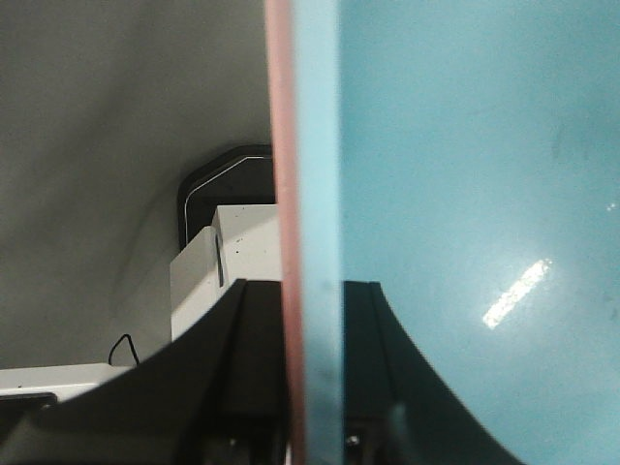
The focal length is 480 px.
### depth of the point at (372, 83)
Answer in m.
I'd estimate 0.164 meters.

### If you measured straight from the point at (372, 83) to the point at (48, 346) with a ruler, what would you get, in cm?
About 125.5 centimeters apart.

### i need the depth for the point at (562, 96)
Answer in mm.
177 millimeters or so.

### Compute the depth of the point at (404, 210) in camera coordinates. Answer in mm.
178 millimeters from the camera.

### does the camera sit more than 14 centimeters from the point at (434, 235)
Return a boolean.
true

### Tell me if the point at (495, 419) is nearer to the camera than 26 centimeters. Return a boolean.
true

